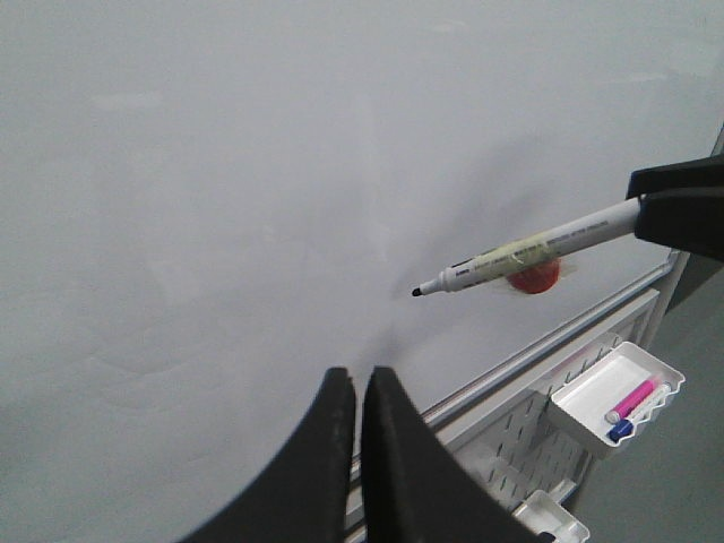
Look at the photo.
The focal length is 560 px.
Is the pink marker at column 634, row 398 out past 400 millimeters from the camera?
yep
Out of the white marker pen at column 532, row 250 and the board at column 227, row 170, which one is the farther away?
the white marker pen
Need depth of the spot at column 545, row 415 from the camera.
about 26.5 inches
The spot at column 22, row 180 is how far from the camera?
about 6.9 inches
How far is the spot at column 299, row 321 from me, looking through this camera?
about 11.3 inches
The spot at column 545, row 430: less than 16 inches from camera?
nope
